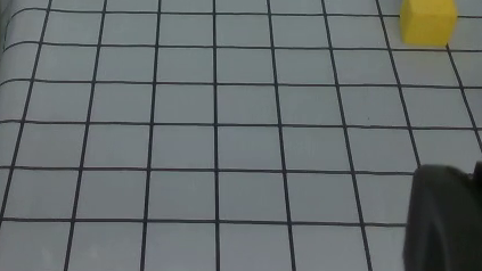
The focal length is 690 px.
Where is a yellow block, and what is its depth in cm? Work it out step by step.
Pixel: (429, 14)
Edge pixels: (400, 14), (456, 17)
Span in pixels = √((456 − 400)² + (17 − 14)²) = 56 px
True span ≈ 4.7 cm
Depth = focal length × true span ÷ span in pixels = 690 × 4.7 ÷ 56 = 57.9 cm
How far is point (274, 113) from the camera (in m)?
0.563
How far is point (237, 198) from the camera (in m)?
0.506
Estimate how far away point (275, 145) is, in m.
0.540
